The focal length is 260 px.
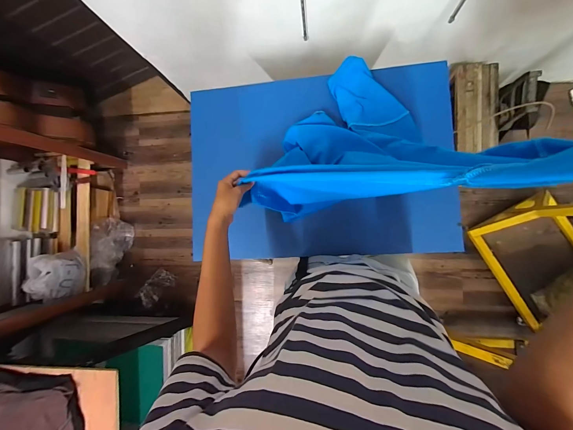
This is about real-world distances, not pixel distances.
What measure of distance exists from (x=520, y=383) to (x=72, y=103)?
5.965 feet

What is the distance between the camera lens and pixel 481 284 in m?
1.364

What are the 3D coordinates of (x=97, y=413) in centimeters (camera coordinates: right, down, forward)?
(-55.0, 57.8, 75.5)

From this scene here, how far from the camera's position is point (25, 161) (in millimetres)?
1296

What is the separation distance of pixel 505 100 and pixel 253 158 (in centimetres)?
104.3

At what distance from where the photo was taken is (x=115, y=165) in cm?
162.1

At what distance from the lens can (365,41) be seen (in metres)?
1.006

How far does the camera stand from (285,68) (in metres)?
1.104

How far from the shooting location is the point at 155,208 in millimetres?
1593

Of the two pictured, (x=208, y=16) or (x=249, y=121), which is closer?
(x=249, y=121)

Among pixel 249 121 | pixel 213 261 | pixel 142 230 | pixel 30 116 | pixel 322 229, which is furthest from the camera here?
pixel 142 230

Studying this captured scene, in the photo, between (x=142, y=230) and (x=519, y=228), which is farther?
(x=142, y=230)

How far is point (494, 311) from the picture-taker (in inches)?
52.43

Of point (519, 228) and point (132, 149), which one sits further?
point (132, 149)

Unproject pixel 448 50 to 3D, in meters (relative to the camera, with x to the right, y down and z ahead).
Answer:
(0.620, -0.630, 0.990)

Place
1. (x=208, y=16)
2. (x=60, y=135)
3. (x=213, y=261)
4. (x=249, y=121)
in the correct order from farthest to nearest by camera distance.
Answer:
(x=60, y=135) > (x=208, y=16) > (x=249, y=121) > (x=213, y=261)

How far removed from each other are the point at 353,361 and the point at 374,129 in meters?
0.543

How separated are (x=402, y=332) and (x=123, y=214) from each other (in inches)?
68.92

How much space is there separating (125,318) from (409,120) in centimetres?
163.3

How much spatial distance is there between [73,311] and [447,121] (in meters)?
1.901

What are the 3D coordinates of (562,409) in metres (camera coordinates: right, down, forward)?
(0.298, 0.209, 0.279)

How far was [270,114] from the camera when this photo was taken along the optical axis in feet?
2.473

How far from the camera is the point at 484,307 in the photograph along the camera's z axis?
1362 mm
